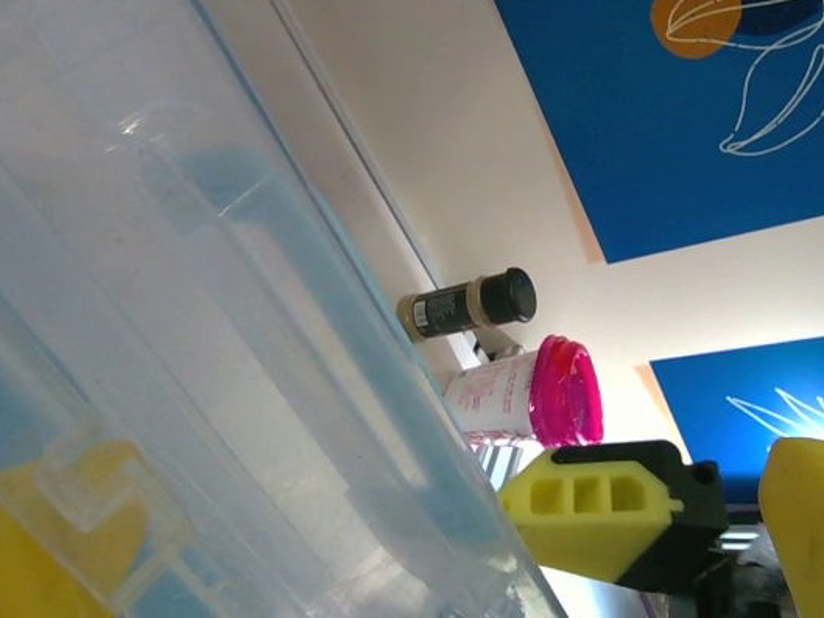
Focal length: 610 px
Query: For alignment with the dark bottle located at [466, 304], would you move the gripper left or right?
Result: Right.
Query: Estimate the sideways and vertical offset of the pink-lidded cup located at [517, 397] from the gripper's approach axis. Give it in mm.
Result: Right 53 mm, down 234 mm.
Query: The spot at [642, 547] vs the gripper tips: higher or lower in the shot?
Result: Lower.
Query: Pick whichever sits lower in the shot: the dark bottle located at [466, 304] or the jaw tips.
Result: The jaw tips.
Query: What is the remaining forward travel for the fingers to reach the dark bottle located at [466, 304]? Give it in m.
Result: About 0.323 m.
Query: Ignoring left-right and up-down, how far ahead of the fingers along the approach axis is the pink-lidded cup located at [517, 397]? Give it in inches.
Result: About 11.8 in.
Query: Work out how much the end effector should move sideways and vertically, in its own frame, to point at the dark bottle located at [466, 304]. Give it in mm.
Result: Right 13 mm, down 166 mm.
